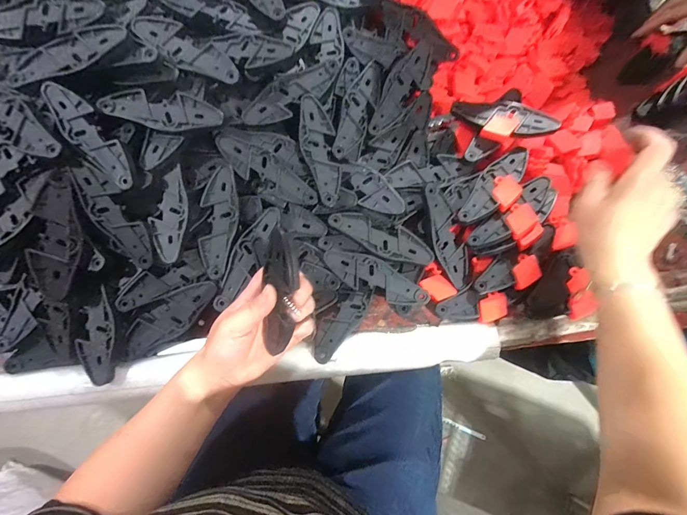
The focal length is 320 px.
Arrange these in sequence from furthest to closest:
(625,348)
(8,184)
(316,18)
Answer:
(316,18) → (8,184) → (625,348)

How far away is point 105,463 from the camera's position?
30.3cm

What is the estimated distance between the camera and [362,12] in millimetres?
417

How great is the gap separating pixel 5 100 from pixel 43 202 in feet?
0.349

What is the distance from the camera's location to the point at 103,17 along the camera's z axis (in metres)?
0.339

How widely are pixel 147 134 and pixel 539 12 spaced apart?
0.539 m

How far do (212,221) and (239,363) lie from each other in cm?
15.8

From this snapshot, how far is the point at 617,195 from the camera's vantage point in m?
0.300

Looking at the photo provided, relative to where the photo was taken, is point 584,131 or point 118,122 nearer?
point 118,122

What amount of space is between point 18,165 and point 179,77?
18.1 cm

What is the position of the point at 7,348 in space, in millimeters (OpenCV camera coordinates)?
(-352, 95, 338)

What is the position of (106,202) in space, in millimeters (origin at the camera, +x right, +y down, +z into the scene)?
(-244, -57, 333)

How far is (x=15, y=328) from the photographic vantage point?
0.339 metres

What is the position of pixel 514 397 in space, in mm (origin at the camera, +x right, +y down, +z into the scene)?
(520, 424, 979)

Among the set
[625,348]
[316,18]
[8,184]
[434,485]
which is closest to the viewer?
[625,348]

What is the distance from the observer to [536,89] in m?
0.436

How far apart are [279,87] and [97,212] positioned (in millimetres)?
234

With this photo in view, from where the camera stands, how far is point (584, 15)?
1.565 ft

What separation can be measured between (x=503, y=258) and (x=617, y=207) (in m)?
0.114

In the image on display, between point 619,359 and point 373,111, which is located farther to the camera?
point 373,111

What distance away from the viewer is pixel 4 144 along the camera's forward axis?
0.319m

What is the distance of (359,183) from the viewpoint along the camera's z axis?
15.10 inches

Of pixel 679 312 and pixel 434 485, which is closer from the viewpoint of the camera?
pixel 679 312
